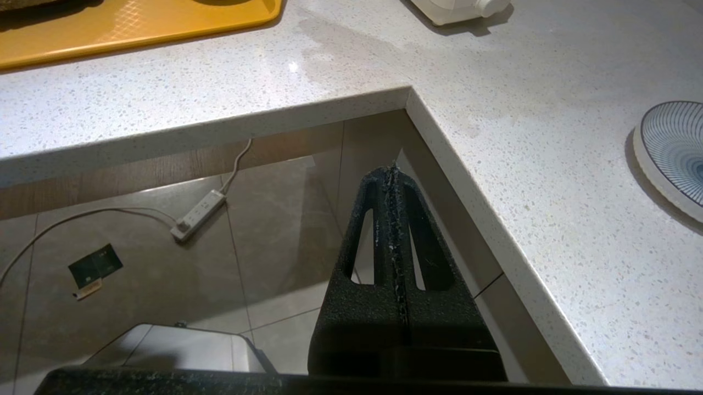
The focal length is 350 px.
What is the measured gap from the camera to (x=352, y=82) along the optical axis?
0.41m

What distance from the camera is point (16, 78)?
38.1cm

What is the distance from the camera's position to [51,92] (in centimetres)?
36.8

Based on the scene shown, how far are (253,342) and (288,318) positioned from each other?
119mm

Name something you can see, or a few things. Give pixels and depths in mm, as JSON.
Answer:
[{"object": "striped plate", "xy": [673, 148], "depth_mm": 368}]

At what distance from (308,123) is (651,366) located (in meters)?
0.38

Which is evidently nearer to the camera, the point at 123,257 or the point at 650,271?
the point at 650,271

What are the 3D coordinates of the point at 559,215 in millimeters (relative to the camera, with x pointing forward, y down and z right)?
(333, 14, 197)

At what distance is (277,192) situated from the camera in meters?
1.32

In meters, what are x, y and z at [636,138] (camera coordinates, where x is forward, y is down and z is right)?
(0.362, -0.064, 0.295)

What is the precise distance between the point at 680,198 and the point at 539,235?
14.9cm

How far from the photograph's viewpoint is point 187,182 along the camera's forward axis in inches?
50.99

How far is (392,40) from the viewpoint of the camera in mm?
457

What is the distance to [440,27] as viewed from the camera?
481 millimetres

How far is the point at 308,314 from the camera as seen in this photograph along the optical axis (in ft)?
3.60

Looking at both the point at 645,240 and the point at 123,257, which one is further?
the point at 123,257

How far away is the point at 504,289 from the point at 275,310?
0.86m

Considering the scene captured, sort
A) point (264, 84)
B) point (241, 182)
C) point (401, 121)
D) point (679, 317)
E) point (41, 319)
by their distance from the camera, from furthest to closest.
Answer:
point (241, 182) > point (41, 319) > point (401, 121) > point (264, 84) > point (679, 317)
